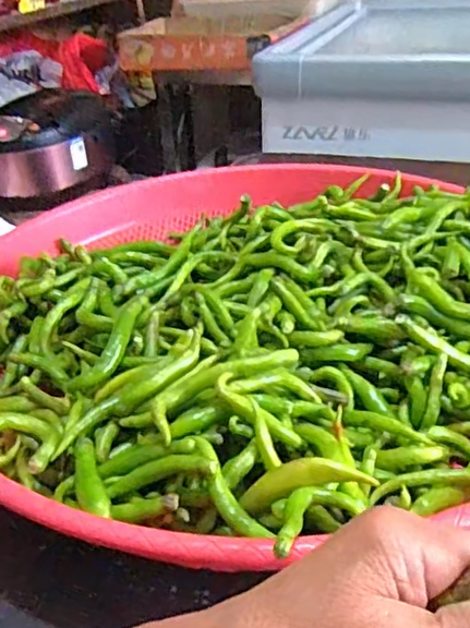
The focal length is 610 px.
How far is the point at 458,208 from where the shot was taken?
0.530 metres

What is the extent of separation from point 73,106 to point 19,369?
1067mm

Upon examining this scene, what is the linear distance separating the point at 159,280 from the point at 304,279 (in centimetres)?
12.0

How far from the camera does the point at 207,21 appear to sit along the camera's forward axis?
179.7 centimetres

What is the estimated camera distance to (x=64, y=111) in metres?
1.350

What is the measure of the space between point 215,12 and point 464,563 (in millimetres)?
1851

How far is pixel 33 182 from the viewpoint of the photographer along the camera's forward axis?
1.315 meters

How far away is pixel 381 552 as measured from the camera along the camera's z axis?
0.176m

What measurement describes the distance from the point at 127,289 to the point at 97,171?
3.160 feet

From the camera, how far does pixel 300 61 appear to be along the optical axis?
1252 millimetres

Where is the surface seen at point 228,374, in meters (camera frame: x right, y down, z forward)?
(-0.004, 0.035, 0.352)

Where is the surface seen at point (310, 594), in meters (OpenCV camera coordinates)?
(0.021, 0.080, 0.171)

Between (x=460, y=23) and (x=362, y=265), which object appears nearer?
(x=362, y=265)

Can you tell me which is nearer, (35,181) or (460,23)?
(35,181)

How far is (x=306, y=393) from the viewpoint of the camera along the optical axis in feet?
1.276

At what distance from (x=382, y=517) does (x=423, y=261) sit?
331mm

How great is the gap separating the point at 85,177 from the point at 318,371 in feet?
3.519

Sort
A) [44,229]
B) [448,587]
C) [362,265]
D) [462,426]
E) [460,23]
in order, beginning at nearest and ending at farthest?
[448,587] < [462,426] < [362,265] < [44,229] < [460,23]

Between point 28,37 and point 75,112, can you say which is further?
point 28,37

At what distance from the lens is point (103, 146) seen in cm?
137.9

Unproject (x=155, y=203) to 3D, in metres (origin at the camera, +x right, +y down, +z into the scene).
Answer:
(-0.088, -0.122, 0.677)

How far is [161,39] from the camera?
5.272 feet

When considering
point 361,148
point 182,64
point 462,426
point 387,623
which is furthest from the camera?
point 182,64
